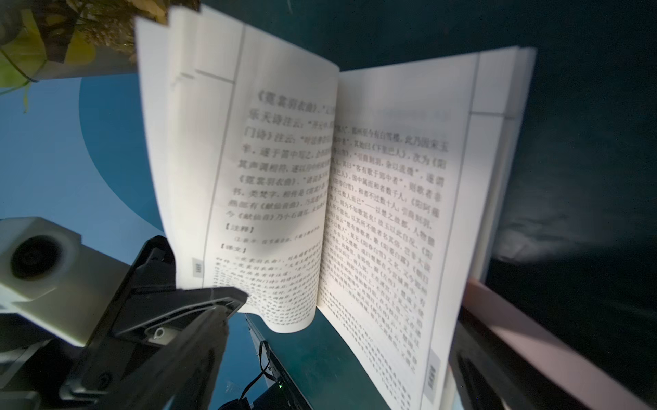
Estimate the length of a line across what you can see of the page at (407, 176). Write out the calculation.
True size ≈ 17.7 cm
Opposite edges: (371, 378), (429, 60)
Size in the image = √((429 − 371)² + (378 − 60)²) = 323 px
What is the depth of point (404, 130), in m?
0.097
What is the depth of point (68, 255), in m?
0.130
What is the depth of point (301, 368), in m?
0.344
